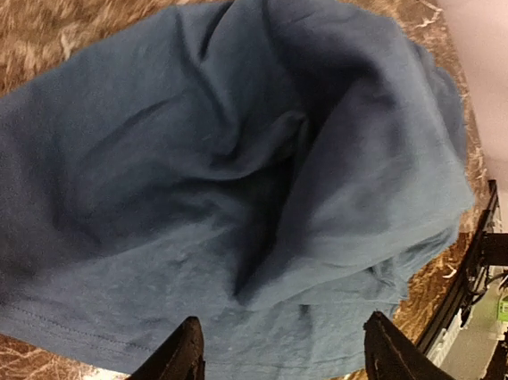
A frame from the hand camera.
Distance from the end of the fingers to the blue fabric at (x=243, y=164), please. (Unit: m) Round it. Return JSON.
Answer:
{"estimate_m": 0.11}
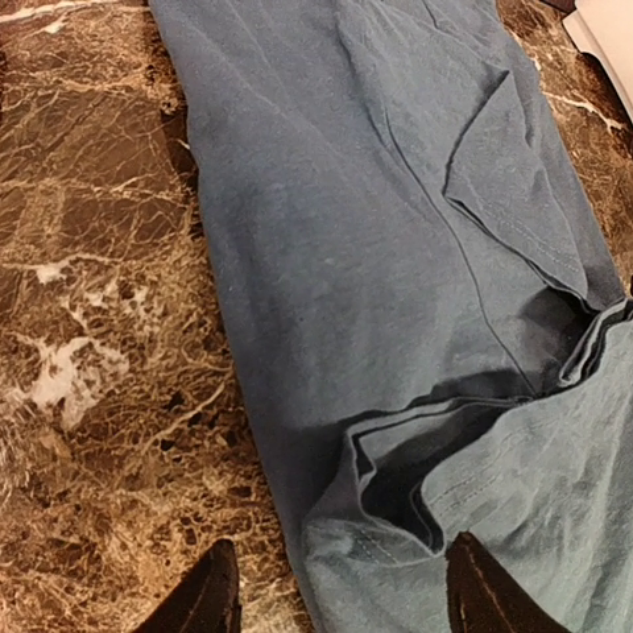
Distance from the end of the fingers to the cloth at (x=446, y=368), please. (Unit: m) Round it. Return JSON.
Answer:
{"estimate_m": 0.09}
